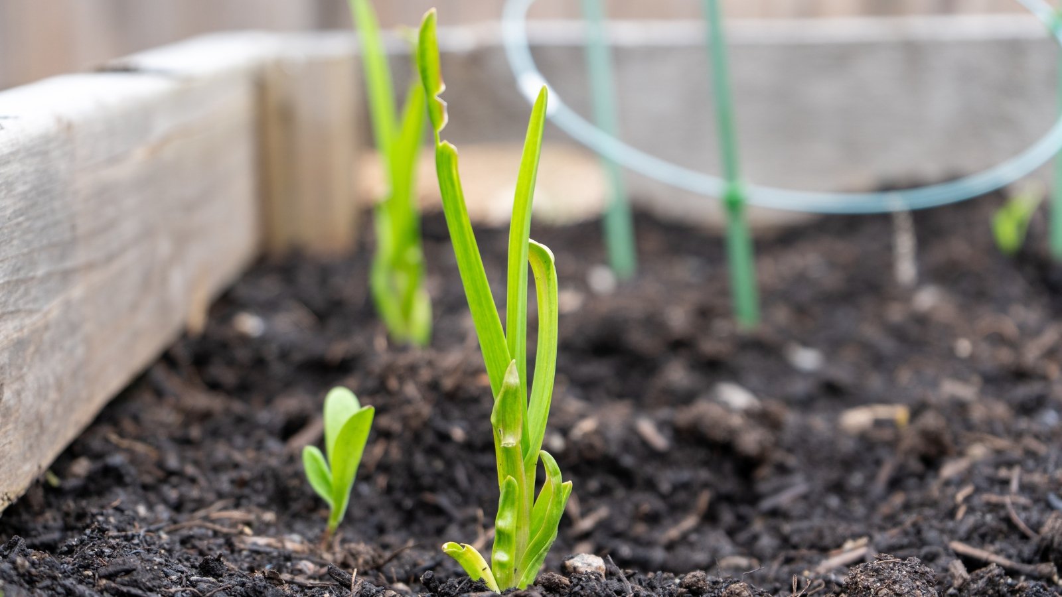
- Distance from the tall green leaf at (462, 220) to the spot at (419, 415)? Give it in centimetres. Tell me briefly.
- Straight-line distance, the spot at (419, 415) to the tall green leaf at (462, 220): 11.7 cm.
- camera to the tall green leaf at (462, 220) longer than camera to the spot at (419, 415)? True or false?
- False
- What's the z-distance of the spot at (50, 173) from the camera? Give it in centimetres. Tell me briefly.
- The camera sees the spot at (50, 173) at a depth of 38.7 cm.
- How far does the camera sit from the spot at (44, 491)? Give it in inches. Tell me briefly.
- From where the picture was taken, the spot at (44, 491) is about 15.3 in away.
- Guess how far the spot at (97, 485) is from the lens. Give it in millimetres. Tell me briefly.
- Seen from the camera, the spot at (97, 485) lies at a depth of 397 mm.
